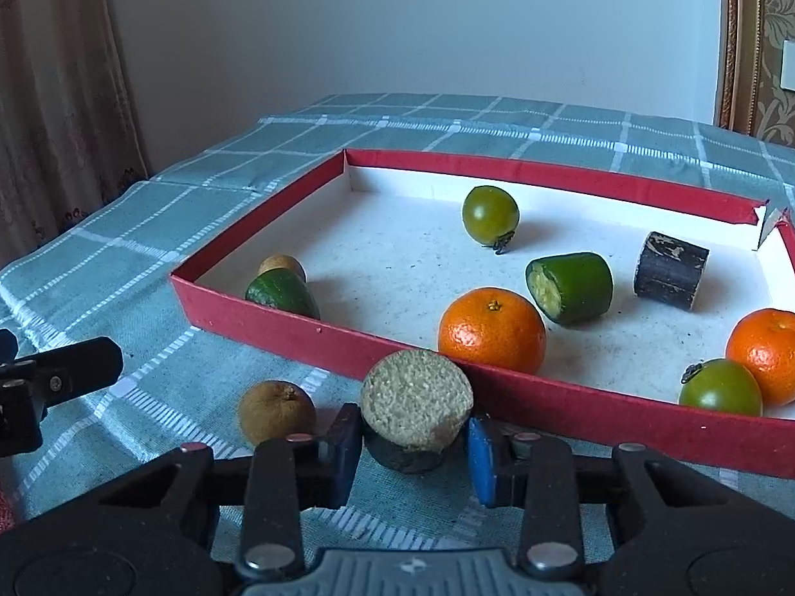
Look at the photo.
The small brown round fruit near (x=277, y=412) stays where it is. Does the green tomato near (x=489, y=214) need to be moved left or right to reach it?

left

Direction check: does moving the small brown round fruit near (x=277, y=412) to the orange near (x=493, y=330) mean going left or right in the image?

right

With the green tomato near (x=489, y=214) as the reference, is the orange near (x=493, y=330) down or up on screen?

down

If a person carried the orange near (x=493, y=330) to the green tomato near (x=489, y=214), would they be moving it farther from the camera or closer to the camera?

farther

As seen in the frame, should the green tomato near (x=489, y=214) be carried up or down to reach the red tray near (x=610, y=412)?

down

Which way across the photo must the red tray near (x=610, y=412) be dragged so that it reaches the small brown round fruit near (x=277, y=412)? Answer right or left.

left

vertically in the picture, does the green tomato near (x=489, y=214) go down or up to reach the small brown round fruit near (x=277, y=412)?

down

